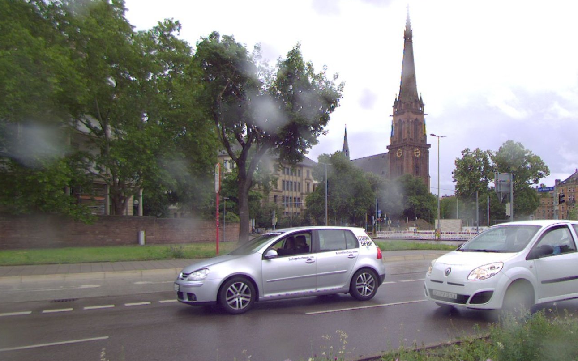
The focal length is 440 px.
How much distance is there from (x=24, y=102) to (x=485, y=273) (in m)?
24.7

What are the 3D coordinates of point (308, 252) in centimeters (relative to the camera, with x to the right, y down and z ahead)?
(39, 139, 878)

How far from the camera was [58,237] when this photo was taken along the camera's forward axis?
32.6 metres

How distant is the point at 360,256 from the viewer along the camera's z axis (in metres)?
8.58

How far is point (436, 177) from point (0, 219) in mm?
43014

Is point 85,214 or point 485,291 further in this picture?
point 85,214

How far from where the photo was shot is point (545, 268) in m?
6.36

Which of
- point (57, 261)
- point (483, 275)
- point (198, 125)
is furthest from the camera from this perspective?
point (198, 125)

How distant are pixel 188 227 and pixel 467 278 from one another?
3887 centimetres

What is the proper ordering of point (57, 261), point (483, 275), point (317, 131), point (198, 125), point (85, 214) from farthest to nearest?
point (198, 125) → point (85, 214) → point (317, 131) → point (57, 261) → point (483, 275)

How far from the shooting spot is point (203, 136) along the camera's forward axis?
35.8 m

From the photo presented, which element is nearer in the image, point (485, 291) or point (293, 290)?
point (485, 291)

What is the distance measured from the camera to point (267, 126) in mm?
23331

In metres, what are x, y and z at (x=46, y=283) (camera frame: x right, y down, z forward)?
(-6.30, 2.61, 11.99)

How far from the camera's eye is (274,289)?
301 inches

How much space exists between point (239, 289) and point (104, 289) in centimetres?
501

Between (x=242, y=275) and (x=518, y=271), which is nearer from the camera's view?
(x=518, y=271)

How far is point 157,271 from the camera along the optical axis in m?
13.9

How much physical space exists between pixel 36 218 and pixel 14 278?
21.4 m

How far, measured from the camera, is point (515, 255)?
656cm

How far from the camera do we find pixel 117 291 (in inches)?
414

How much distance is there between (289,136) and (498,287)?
18103 mm

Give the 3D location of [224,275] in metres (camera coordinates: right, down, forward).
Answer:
(-1.12, 1.62, 7.82)
